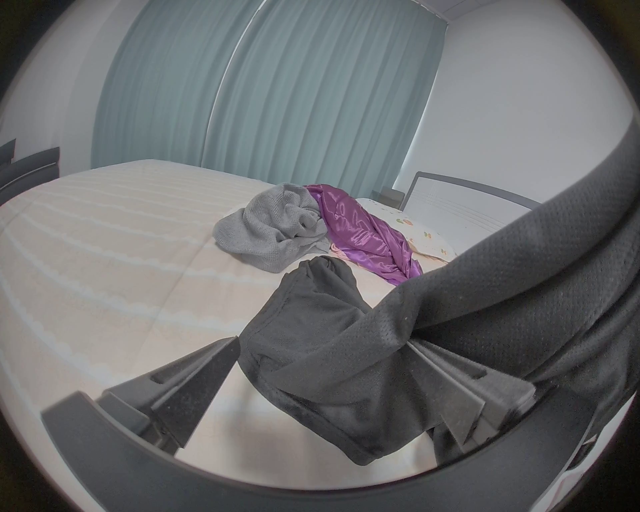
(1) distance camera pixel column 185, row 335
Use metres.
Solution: About 0.127m.
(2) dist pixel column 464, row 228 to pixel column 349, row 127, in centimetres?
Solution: About 114.7cm.
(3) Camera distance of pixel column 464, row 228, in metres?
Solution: Roughly 0.728m.
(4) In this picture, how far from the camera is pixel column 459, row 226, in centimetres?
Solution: I'd estimate 75.9cm.
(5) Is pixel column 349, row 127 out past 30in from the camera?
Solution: yep
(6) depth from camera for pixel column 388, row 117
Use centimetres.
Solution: Roughly 119.7cm.
